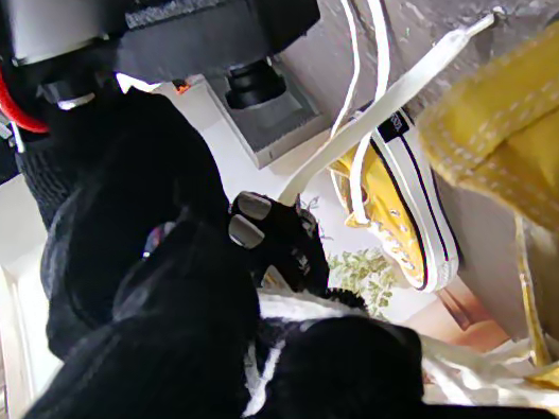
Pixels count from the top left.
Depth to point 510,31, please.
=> 19.2 cm
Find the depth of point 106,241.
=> 16.3 cm
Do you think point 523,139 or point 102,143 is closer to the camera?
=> Point 523,139
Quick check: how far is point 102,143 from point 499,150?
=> 12.1 cm
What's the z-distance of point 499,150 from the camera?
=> 9.3 cm
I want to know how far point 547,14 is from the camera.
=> 16.6 cm
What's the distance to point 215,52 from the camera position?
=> 15.4 cm
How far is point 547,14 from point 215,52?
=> 9.5 cm
